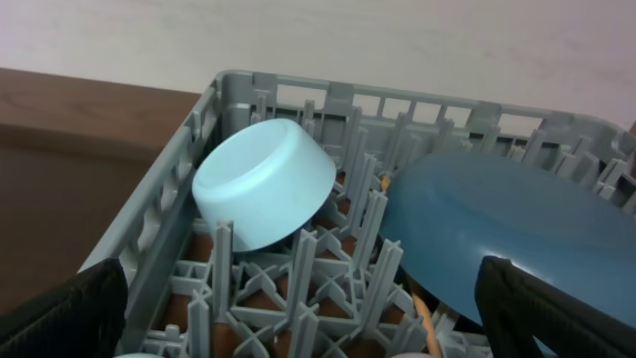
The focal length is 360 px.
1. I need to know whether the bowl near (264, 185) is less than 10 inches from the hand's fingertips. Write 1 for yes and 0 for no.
1
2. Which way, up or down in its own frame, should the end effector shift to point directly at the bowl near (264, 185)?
down
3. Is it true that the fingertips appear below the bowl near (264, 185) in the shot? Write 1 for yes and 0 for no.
1
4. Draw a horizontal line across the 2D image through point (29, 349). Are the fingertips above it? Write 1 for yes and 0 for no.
1
